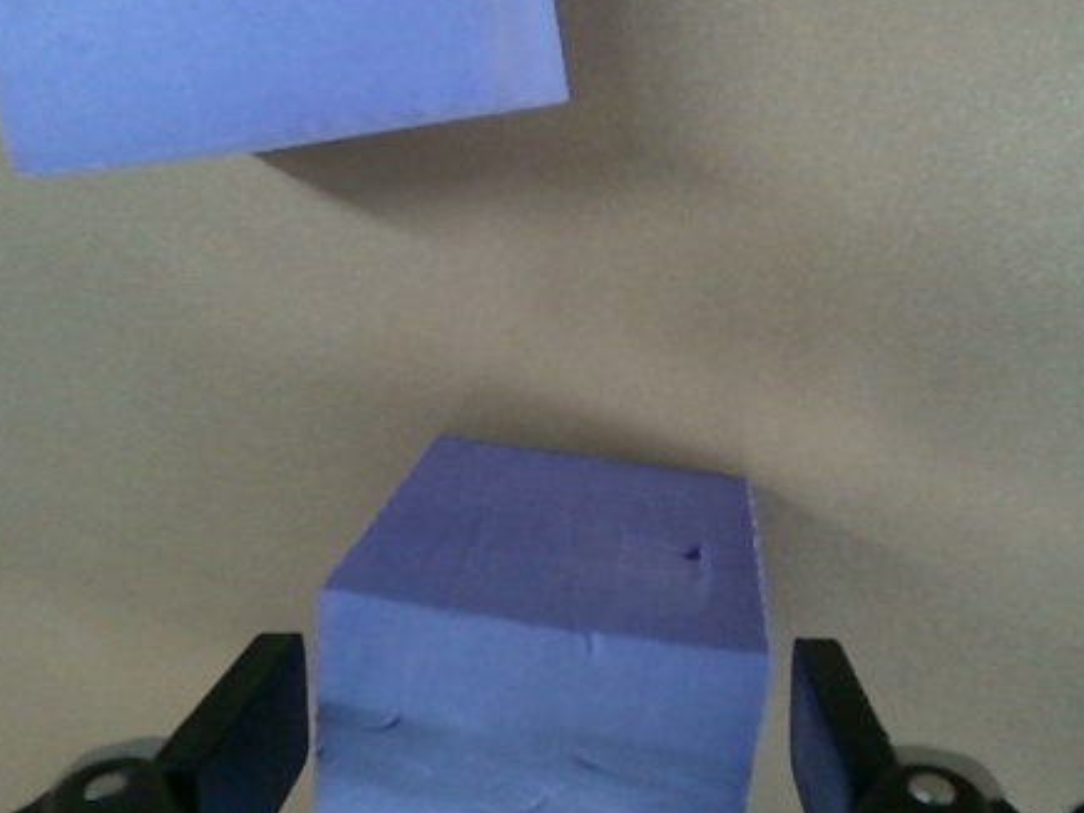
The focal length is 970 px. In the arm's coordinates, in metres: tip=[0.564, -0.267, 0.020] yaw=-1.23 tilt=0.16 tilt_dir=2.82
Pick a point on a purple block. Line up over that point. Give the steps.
Purple block: at (545, 657)
Spot straight below the gripper: (546, 703)
Gap right in the picture ≈ 0.006 m
Gap up in the picture ≈ 0.029 m
Picture right, in the arm's axes = (cos(yaw), sin(yaw)) = (cos(-1.23), sin(-1.23)) = (0.334, -0.942)
Picture up, in the arm's axes = (-sin(yaw), cos(yaw)) = (0.942, 0.334)
Move = gap right * picture right + gap up * picture up = 0.006 * (0.334, -0.942) + 0.029 * (0.942, 0.334) = (0.029, 0.004) m
Target = tip + move = (0.564, -0.267) + (0.029, 0.004) = (0.593, -0.263) m
Length of the move = sqrt(0.029^2 + 0.004^2) = 0.029 m
Lined up already (within 0.02 m)? 0.029 >= 0.02, so no
